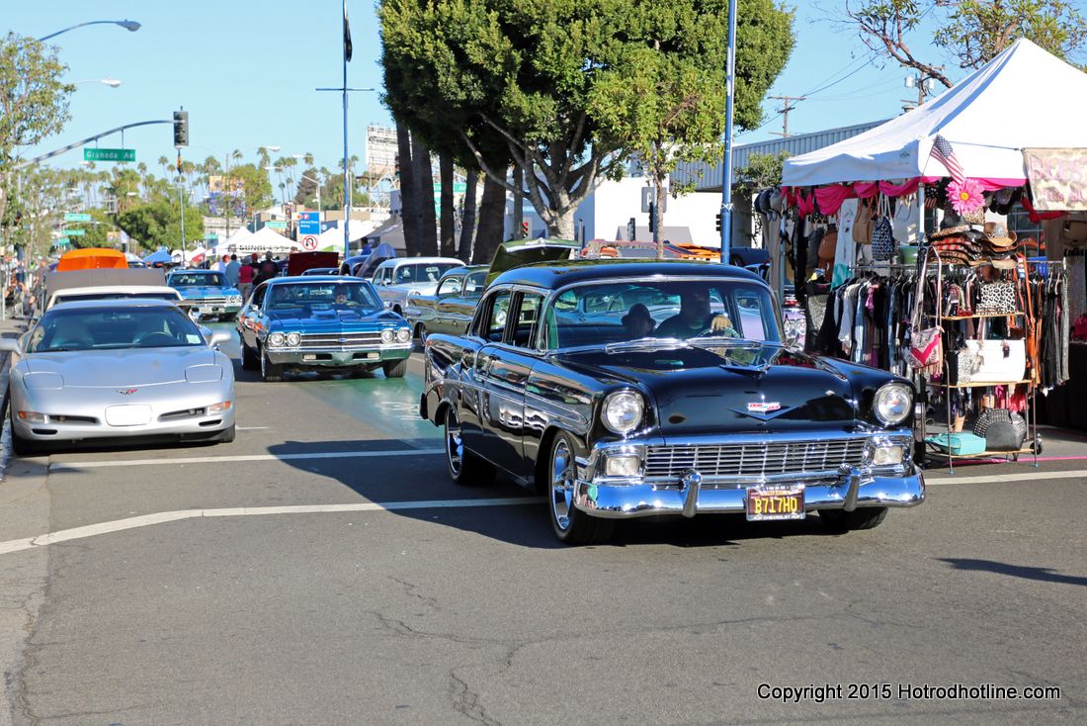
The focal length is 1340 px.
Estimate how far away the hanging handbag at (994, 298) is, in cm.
1093.8
